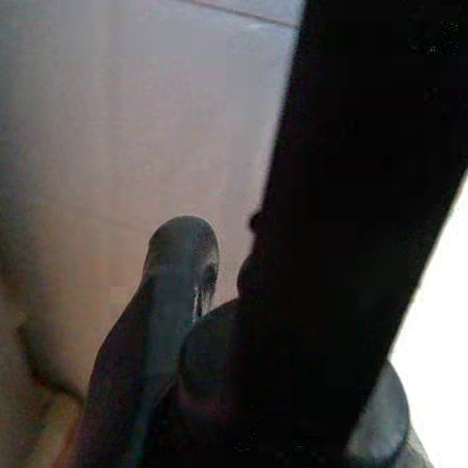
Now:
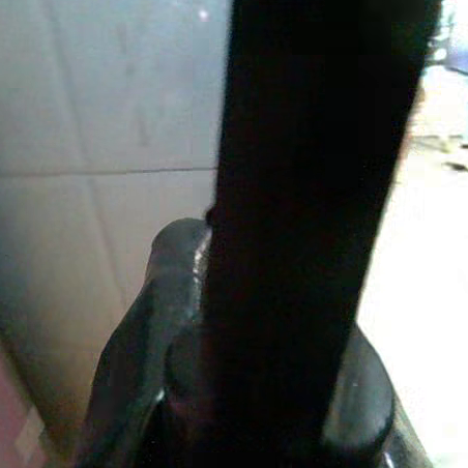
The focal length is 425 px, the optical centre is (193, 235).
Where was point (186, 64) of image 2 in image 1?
out of view
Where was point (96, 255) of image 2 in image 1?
[83, 81]
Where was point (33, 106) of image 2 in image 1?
out of view
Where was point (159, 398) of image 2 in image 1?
moved
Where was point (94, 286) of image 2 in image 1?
[71, 120]
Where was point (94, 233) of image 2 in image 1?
[87, 52]
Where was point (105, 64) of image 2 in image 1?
out of view
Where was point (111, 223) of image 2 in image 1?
[110, 44]
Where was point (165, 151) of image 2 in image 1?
out of view
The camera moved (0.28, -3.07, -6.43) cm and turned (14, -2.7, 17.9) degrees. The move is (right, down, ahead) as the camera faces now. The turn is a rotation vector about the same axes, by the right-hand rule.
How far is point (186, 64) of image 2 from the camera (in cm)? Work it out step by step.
Same point in image 1: out of view, so can't triangulate
Depth ≈ 34.1 cm
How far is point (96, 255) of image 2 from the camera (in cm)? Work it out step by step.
Same point in image 1: (83, 81)
Lens distortion: small
Without the rotation = (83, 81) rotated by (-14, 2.7, -17.9) degrees = (85, 226)
Shift in y = 226 - 255 = -29 px
Pixels from centre = 226 - 235 = -9 px
Depth = (focal length · move down - pixels from centre · move ahead) / shift = (425 · (-3.07) - (-9) · (-6.43)) / (-29) = (-1304.75 - 57.87) / (-29) = -1362.62 / (-29) = 47.0 cm
